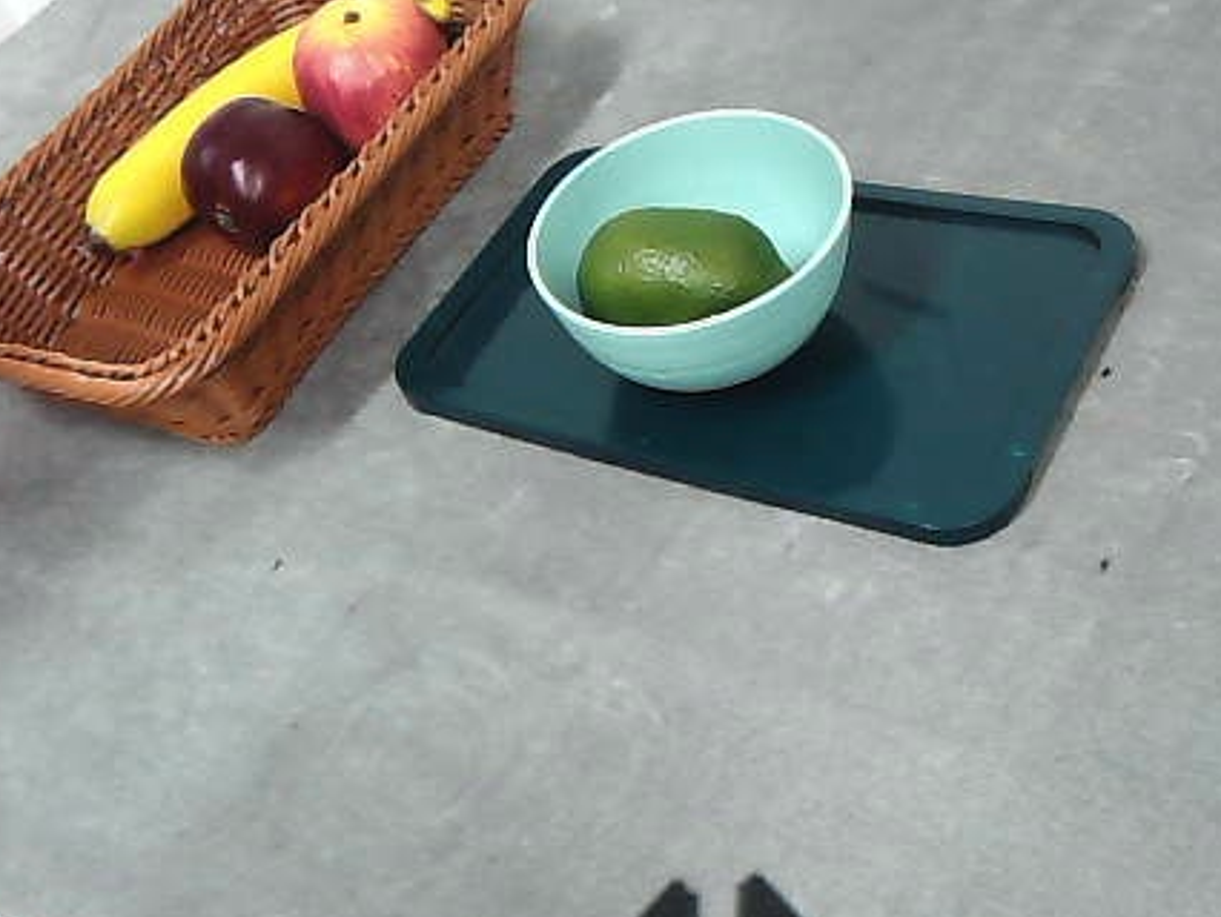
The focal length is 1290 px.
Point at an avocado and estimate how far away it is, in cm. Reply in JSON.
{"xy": [677, 262], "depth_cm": 46.2}
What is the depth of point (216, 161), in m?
0.554
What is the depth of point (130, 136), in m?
0.624
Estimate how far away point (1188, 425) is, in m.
0.434
